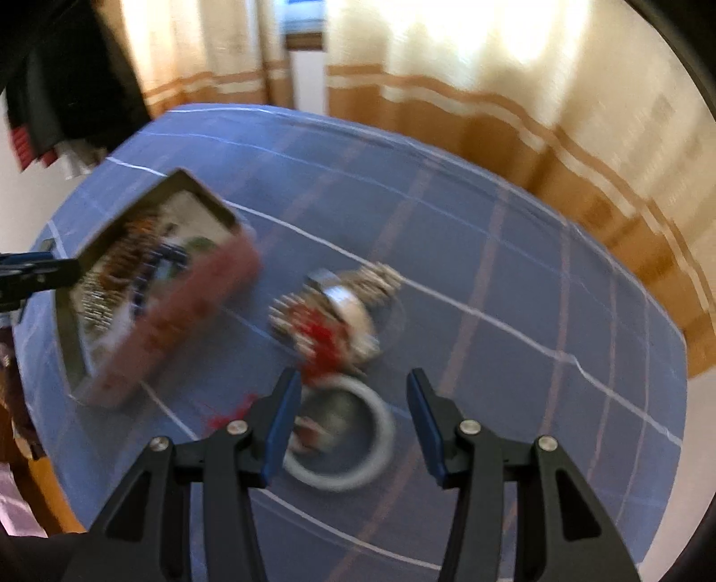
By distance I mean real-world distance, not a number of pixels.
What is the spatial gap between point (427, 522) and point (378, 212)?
0.253m

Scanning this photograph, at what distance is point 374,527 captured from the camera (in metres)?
0.130

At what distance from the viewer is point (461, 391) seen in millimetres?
171

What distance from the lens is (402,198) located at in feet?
0.826

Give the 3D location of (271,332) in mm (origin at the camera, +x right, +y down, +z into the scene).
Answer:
(-56, 19, 191)

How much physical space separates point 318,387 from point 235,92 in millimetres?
853

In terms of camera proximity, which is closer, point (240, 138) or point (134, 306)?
point (134, 306)

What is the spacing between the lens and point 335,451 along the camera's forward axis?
15.5cm

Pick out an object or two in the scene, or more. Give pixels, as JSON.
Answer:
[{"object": "pale jade bangle", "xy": [376, 447]}]

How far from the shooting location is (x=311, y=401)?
169mm

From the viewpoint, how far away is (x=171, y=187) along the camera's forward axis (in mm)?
230

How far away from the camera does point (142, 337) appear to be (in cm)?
14.9

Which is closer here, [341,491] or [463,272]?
[341,491]

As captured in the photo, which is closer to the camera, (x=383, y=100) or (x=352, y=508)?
(x=352, y=508)

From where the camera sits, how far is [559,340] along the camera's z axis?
18.5 centimetres

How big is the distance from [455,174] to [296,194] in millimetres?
177

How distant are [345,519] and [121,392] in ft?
0.616

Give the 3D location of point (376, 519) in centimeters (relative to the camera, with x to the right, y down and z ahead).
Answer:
(1.7, 13.4, 13.3)
